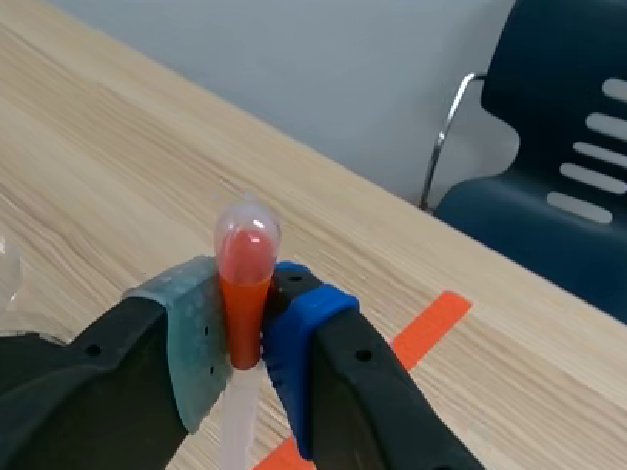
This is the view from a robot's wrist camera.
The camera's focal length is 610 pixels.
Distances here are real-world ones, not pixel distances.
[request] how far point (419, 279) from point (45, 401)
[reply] It comes to 35.2 centimetres.
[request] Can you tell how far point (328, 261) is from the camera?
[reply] About 40.9 centimetres.
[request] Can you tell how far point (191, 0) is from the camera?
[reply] Estimated at 103.9 centimetres.
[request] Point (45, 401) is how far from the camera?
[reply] The camera is 7.2 centimetres from point (45, 401).
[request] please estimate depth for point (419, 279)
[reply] Point (419, 279) sits about 40.8 centimetres away.
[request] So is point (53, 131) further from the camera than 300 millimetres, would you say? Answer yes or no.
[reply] yes
